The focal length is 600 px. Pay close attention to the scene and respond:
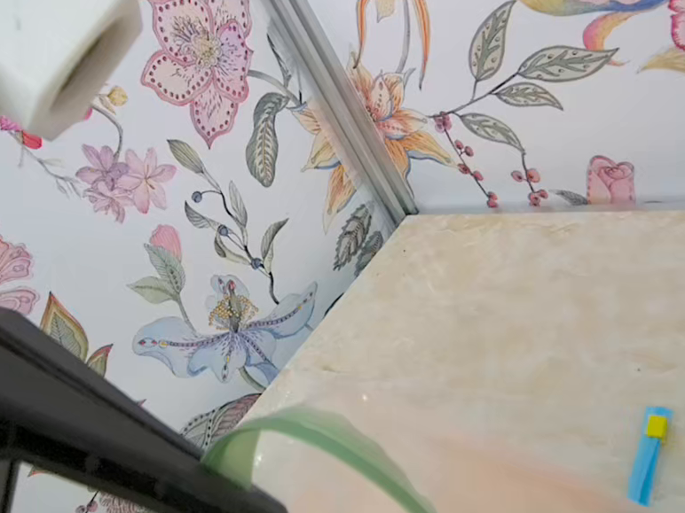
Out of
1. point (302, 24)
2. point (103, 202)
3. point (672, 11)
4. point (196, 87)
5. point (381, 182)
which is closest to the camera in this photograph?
point (672, 11)

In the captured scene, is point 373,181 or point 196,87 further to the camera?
point 373,181

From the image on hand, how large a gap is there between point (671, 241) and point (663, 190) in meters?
0.076

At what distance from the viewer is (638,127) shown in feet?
1.773

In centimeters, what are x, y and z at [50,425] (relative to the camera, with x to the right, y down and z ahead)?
(-4.9, 2.6, 9.4)

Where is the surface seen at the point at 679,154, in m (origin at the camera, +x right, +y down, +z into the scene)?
(0.281, -0.081, 0.535)

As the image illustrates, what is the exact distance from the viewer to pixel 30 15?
0.098m

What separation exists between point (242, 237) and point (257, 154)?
0.092 meters

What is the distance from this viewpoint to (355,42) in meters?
0.678

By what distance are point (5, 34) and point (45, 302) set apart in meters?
0.521

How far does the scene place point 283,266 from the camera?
72.0 cm

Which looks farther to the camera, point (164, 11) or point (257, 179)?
point (257, 179)

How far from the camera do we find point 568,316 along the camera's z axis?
1.652ft

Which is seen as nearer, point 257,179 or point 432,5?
point 432,5

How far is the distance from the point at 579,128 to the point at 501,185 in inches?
4.79

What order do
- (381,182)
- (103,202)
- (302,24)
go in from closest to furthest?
(103,202), (302,24), (381,182)

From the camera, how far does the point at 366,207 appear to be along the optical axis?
0.791 m

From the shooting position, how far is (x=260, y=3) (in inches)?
26.59

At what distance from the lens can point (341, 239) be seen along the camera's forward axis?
771 mm

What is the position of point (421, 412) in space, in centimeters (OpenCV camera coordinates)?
(6.2, 12.1, 50.4)

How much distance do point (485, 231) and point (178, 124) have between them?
344 mm

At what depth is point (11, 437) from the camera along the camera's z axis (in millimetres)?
92

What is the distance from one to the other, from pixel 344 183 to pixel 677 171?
0.364m
